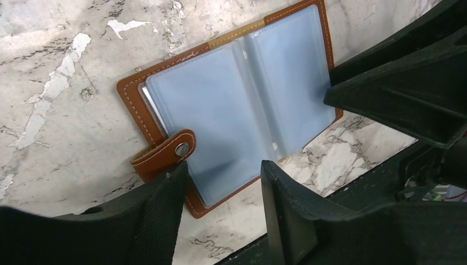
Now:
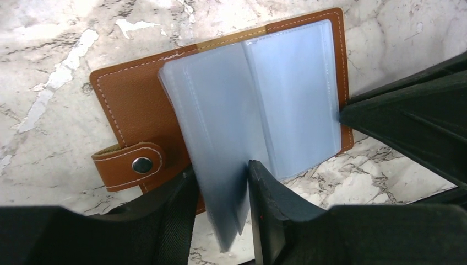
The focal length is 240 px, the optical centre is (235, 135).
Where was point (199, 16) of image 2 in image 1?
[187, 11]
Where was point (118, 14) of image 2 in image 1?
[109, 14]
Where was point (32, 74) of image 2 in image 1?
[25, 86]
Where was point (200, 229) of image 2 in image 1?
[210, 217]
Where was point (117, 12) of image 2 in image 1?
[107, 13]
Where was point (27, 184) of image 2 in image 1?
[34, 202]
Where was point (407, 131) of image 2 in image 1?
[381, 98]
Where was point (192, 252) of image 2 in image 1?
[205, 241]
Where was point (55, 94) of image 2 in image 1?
[53, 103]
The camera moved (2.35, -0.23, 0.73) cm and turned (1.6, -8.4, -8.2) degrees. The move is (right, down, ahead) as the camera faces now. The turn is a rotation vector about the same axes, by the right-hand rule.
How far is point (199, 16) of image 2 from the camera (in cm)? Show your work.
Same point in image 1: (187, 11)
Lens distortion: small
With the camera's turn undone = (187, 11) rotated by (-1.6, 8.4, 8.2) degrees = (240, 18)
Disparity in x = 240 − 199 = 41 px
Pixels from centre = 240 − 235 = 5 px
Depth = (focal length × move right − pixels from centre × move ahead) ÷ disparity = (240 × 2.35 − 5 × 0.73) ÷ 41 = (564 − 3.65) ÷ 41 = 560.35 ÷ 41 = 13.7 cm
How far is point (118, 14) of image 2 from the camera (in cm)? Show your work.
Same point in image 1: (109, 14)
Lens distortion: small
With the camera's turn undone = (109, 14) rotated by (-1.6, 8.4, 8.2) degrees = (169, 16)
Disparity in x = 169 − 118 = 51 px
Pixels from centre = 169 − 235 = -66 px
Depth = (focal length × move right − pixels from centre × move ahead) ÷ disparity = (240 × 2.35 − (-66) × 0.73) ÷ 51 = (564 − (-48.18)) ÷ 51 = 612.18 ÷ 51 = 12.0 cm
